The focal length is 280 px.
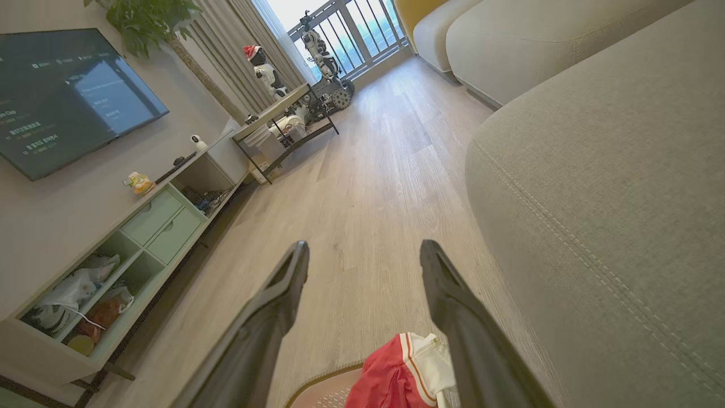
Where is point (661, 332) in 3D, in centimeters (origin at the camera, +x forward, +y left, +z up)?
(15.9, -17.7, -7.6)

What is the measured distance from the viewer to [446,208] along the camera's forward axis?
903 millimetres

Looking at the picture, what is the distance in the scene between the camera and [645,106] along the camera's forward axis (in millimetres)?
259

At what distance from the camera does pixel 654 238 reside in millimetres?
185

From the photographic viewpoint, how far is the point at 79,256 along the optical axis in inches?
48.67

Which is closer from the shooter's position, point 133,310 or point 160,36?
point 133,310

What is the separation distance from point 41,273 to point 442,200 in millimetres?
1936

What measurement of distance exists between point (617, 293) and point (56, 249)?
7.118 feet

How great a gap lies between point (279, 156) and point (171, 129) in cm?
94.1

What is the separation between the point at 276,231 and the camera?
1548 mm

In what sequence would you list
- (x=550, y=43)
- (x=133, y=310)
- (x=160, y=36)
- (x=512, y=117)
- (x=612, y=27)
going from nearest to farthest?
(x=512, y=117) < (x=612, y=27) < (x=550, y=43) < (x=133, y=310) < (x=160, y=36)

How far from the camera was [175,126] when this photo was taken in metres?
2.451

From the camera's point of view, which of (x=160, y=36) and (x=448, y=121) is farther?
(x=160, y=36)

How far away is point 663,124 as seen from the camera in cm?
23.2

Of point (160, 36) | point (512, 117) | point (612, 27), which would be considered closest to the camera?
point (512, 117)

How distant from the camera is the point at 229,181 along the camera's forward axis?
7.230ft

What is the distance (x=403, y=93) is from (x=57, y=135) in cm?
231.1

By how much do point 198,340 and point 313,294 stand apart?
0.596 metres

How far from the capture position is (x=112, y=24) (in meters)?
2.456

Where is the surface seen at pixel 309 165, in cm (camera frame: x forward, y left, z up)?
(215.6, 39.6, 29.2)

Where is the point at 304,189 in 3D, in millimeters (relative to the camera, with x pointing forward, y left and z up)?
(1821, 368, 93)

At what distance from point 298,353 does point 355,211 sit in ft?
1.988

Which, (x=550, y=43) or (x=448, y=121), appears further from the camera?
(x=448, y=121)
